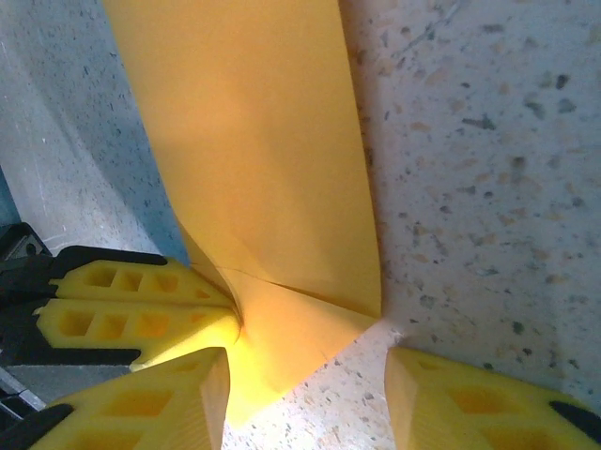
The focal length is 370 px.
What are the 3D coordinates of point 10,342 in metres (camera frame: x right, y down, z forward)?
(-0.089, 0.035, 0.111)

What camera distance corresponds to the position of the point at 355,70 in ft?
0.246

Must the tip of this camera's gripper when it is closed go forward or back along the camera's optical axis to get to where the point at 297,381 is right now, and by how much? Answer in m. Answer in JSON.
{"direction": "forward", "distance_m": 0.034}

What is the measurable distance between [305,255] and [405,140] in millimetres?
43

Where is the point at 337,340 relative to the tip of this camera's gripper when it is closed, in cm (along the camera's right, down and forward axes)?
(0.9, -0.3, 1.1)

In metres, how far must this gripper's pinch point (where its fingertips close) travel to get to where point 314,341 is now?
0.019

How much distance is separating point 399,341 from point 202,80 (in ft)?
0.299

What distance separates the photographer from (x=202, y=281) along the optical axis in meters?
0.145

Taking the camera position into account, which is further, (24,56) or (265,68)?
(24,56)

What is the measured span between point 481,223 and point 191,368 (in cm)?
6.5

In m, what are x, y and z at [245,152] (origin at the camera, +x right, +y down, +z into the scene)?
(-0.016, -0.022, 0.105)

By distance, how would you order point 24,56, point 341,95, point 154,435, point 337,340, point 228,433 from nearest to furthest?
point 154,435
point 341,95
point 337,340
point 228,433
point 24,56

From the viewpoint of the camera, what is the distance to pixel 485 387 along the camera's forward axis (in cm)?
7.0

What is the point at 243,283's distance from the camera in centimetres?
13.0

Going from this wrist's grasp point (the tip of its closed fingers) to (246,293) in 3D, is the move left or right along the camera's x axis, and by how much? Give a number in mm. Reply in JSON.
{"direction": "left", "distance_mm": 21}

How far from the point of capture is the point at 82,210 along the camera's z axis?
0.914 ft

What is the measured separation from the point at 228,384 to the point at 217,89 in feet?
0.264

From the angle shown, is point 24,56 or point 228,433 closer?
point 228,433

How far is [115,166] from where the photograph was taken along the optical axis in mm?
196

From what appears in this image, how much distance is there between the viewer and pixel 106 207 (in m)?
0.230

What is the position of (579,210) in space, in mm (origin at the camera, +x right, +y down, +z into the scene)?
(42, -3, 55)

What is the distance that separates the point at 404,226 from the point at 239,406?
0.136 metres

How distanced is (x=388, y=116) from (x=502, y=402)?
2.27 inches

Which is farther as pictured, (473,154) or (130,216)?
(130,216)

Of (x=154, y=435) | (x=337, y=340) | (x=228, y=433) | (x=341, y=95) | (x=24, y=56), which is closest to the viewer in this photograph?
(x=154, y=435)

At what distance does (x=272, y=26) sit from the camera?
83mm

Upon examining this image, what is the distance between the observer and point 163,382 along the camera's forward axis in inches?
2.83
